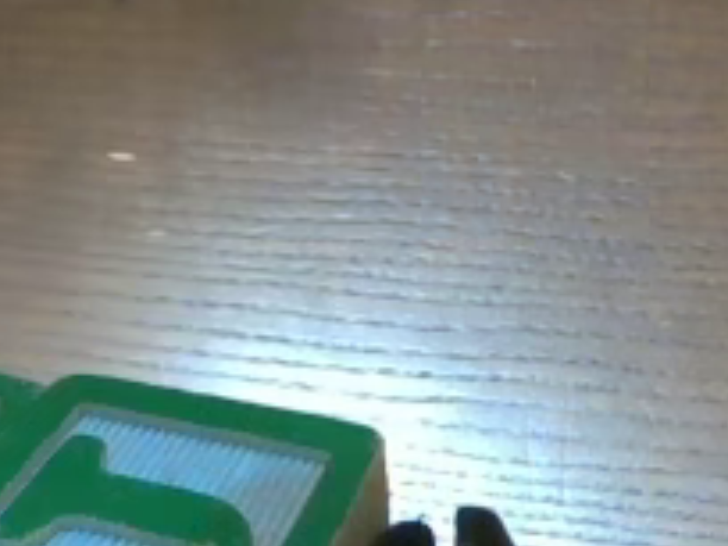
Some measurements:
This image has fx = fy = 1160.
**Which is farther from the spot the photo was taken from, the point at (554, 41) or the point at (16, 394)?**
The point at (554, 41).

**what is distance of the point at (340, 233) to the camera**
0.239 m.

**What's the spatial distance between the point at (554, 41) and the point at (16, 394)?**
0.151 m.

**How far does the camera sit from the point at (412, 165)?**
0.233 m.

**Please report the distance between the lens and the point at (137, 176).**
0.245 m.

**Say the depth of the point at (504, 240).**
0.233 m.

